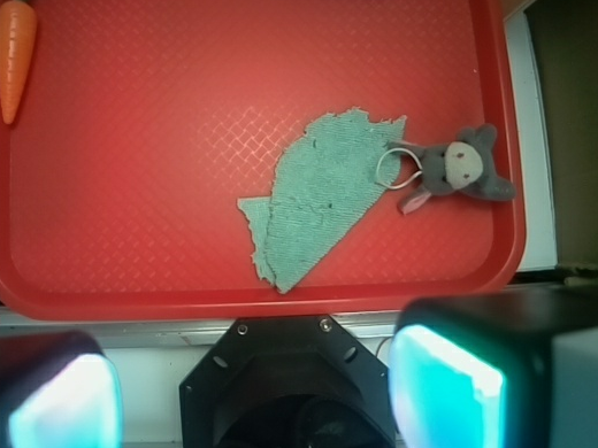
Range to the point at (107, 193)? (in cm) Return JSON. -> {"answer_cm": 27.6}
What's the spatial distance between the point at (421, 31) and the point at (107, 193)? (in cm) Return JSON. -> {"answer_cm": 28.4}
How far into the scene is the point at (429, 83), counting from the camera? (in cm) Return JSON. -> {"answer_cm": 31.1}
Say whether the point at (176, 140) is located less than 60 cm from the camera that shot this. Return JSON. -> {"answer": true}
